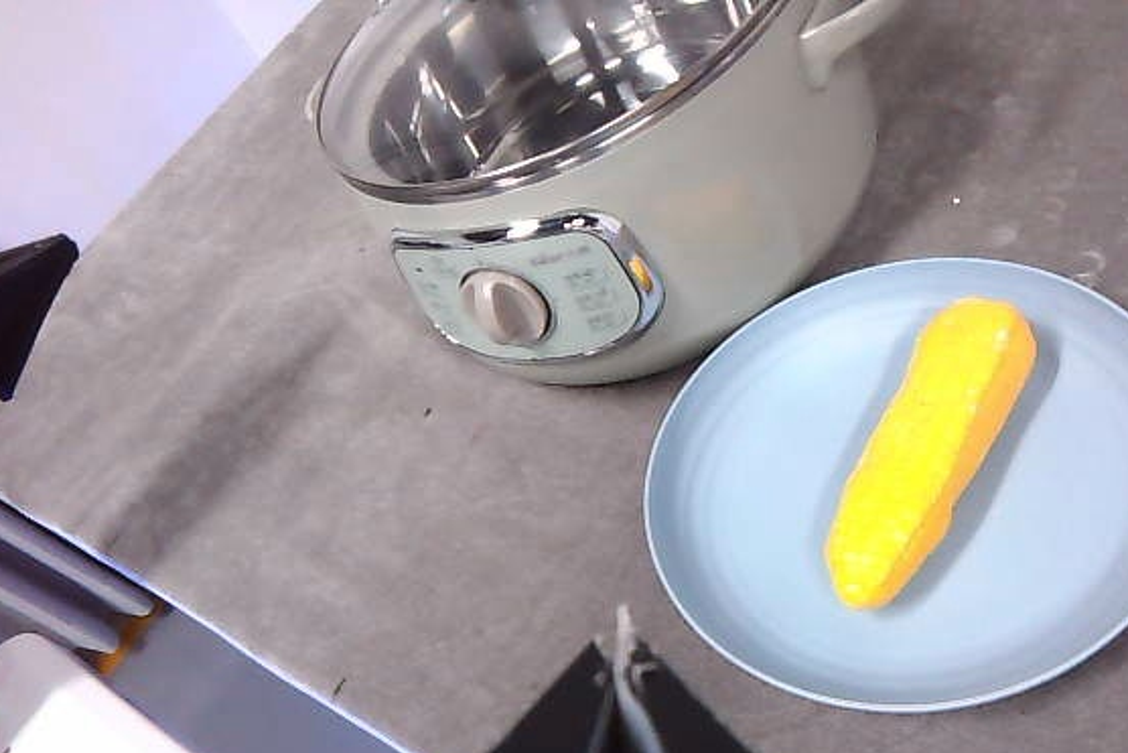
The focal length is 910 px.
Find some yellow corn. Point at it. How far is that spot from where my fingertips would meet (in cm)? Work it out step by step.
Where the fingertips would meet: at (618, 660), depth ≈ 13.4 cm
Yellow corn: at (974, 354), depth ≈ 33.9 cm
Ahead = object depth - fingertip depth = 33.9 - 13.4 = 20.5 cm
Right of the fingertips ≈ 13.1 cm
Down from the fingertips ≈ -7.4 cm
Total distance = sqrt(ahead^2 + right^2 + down^2) = sqrt(20.5^2 + 13.1^2 + (-7.4)^2) = 25.4 cm
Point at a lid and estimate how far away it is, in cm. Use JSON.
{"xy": [451, 100], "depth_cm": 48.6}
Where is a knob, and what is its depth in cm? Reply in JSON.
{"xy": [502, 299], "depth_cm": 38.0}
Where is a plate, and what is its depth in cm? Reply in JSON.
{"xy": [1078, 512], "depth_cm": 32.8}
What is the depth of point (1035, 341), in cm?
36.8
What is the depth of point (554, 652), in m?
0.38
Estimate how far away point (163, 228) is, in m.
0.75
